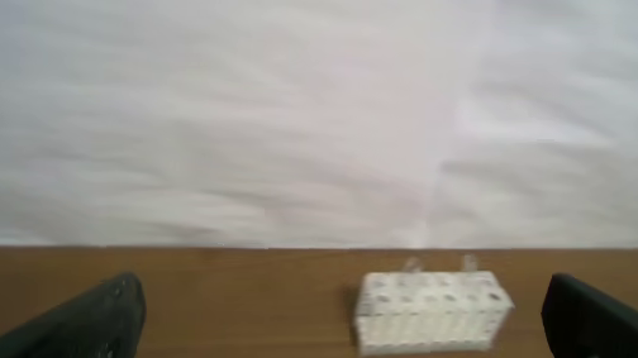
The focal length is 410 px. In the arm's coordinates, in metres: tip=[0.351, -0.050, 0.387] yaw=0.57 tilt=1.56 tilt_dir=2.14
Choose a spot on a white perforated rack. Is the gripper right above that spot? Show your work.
White perforated rack: at (432, 313)
Going straight down, the gripper lands: below the image
Error right in the image ~ 0.139 m
Error up in the image ~ 0.284 m
Image right, in the arm's axes = (cos(yaw), sin(yaw)) = (cos(0.57), sin(0.57)) = (0.842, 0.540)
Image up, in the arm's axes = (-sin(yaw), cos(yaw)) = (-0.540, 0.842)
Move = error right * image right + error up * image up = 0.139 * (0.842, 0.540) + 0.284 * (-0.540, 0.842) = (-0.036, 0.314) m
Goal = tip + move = (0.351, -0.050) + (-0.036, 0.314) = (0.315, 0.264) m
Length of the move = sqrt((-0.036)**2 + 0.314**2) = 0.316 m
Lined up (within 0.02 m)? 0.316 >= 0.02, so no
